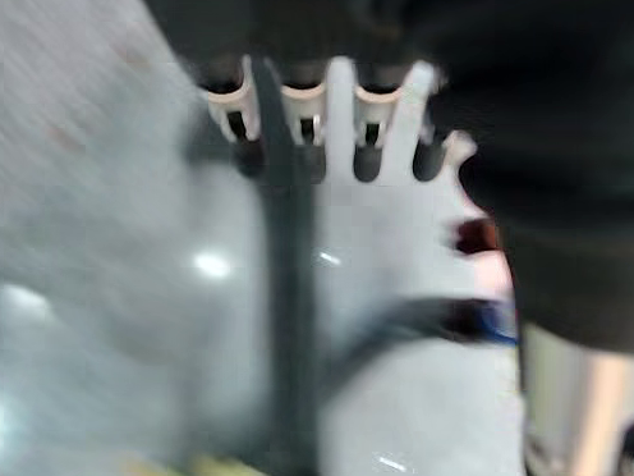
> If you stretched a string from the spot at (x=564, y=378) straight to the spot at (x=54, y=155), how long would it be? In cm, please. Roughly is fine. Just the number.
70
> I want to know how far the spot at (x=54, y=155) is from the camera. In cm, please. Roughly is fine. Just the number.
61
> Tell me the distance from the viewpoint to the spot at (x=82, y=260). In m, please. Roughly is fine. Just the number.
0.61
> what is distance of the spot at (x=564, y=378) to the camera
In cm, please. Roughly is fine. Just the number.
7
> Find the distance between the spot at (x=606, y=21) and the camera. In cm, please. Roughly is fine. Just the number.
4
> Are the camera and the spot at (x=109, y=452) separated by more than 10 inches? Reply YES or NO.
YES.
